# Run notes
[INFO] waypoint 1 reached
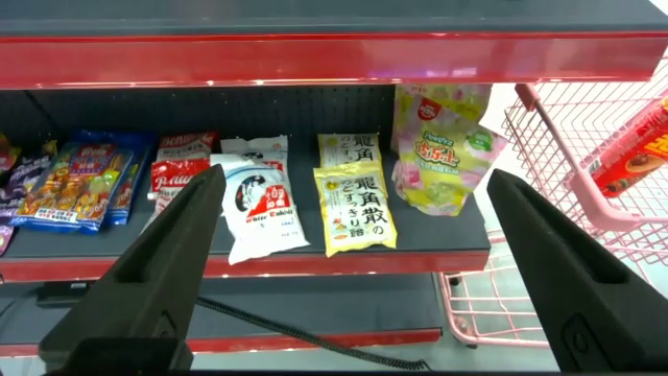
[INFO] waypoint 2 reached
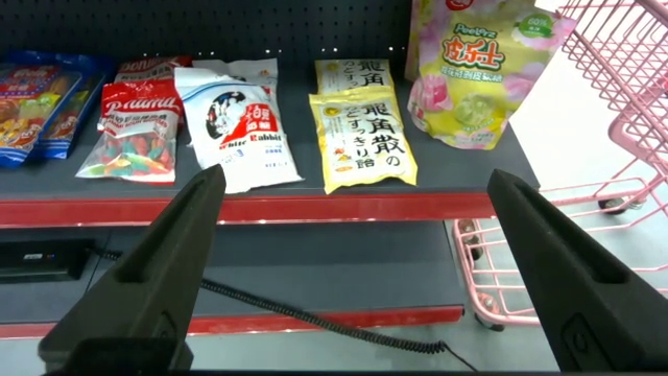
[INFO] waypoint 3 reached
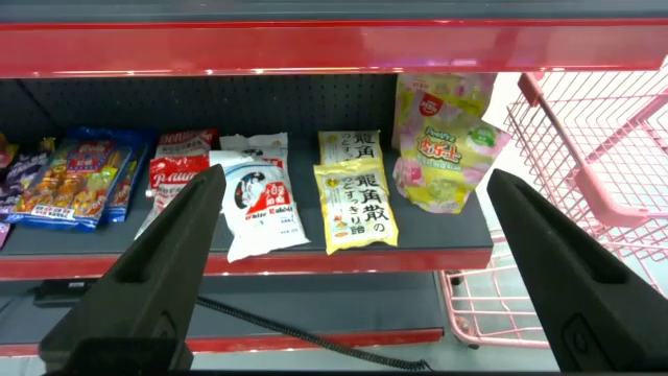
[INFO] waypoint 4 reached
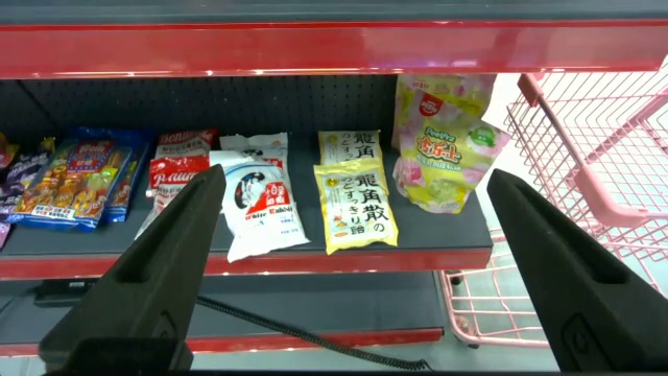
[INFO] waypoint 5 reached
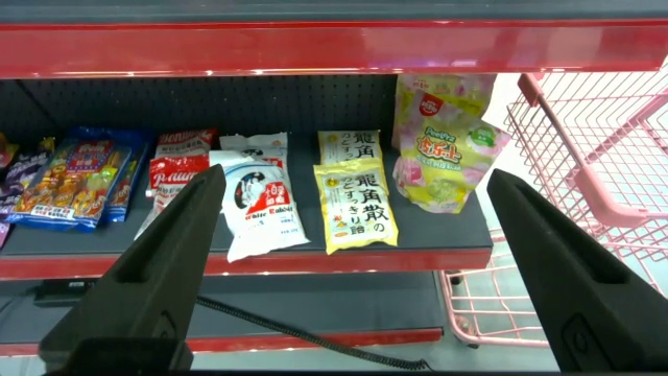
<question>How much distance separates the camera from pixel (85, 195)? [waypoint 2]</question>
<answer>Somewhere near 43.8cm.</answer>
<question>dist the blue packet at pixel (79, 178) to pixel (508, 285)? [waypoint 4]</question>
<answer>About 114.7cm.</answer>
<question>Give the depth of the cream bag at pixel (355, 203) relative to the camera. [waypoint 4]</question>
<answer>The cream bag at pixel (355, 203) sits about 61.7cm away.</answer>
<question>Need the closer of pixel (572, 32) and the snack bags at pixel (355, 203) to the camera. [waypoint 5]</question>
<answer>Pixel (572, 32), by the look of it.</answer>
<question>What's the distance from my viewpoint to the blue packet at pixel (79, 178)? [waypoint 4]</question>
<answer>Maybe 63.4cm.</answer>
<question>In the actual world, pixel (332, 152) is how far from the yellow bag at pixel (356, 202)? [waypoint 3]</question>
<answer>Estimated: 13.8cm.</answer>
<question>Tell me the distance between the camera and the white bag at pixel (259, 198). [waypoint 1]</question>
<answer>Looks like 59.5cm.</answer>
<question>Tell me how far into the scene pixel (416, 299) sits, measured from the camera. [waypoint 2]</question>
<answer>Roughly 74.3cm from the viewpoint.</answer>
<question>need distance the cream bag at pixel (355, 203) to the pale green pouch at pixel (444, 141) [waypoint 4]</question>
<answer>They're about 18.5cm apart.</answer>
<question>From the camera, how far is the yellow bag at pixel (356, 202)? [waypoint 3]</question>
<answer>Its depth is about 61.8cm.</answer>
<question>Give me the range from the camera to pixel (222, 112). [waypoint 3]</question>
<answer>That's 69.9cm.</answer>
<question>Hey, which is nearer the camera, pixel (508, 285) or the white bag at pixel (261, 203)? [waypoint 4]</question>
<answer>It's the white bag at pixel (261, 203).</answer>
